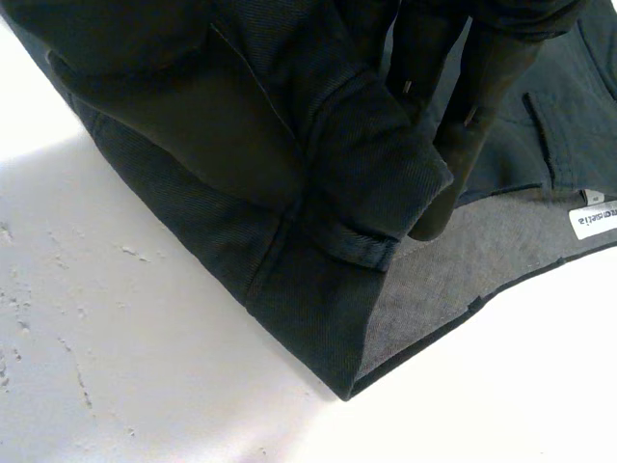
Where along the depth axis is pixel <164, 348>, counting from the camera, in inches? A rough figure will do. 4in.
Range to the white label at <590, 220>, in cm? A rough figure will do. 22cm.
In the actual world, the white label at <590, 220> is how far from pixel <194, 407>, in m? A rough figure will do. 0.23m.
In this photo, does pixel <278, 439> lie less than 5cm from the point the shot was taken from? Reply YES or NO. NO.
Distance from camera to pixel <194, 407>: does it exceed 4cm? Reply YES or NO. YES.
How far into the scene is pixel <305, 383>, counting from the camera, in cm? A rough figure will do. 12cm.
